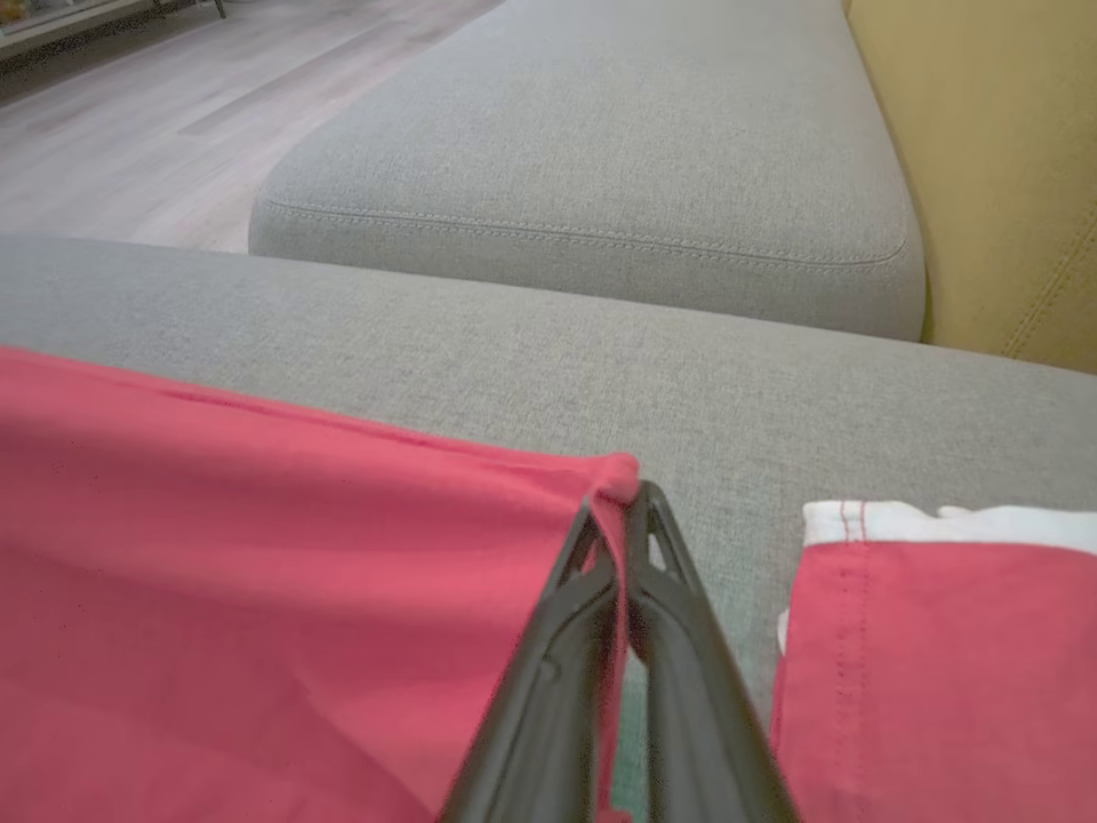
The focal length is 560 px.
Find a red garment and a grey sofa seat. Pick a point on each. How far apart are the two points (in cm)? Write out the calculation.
Red garment: at (1024, 684), depth ≈ 11.3 cm
Grey sofa seat: at (623, 150), depth ≈ 42.9 cm
Difference across the image ≈ 29.2 cm
Depth difference = 42.9 − 11.3 = 31.6 cm
Distance = √(difference across the image² + depth difference²) = √(29.2² + 31.6²) = 43.0 cm
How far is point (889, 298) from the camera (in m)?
0.398
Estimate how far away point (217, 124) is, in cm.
144.2
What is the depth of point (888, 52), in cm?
67.2
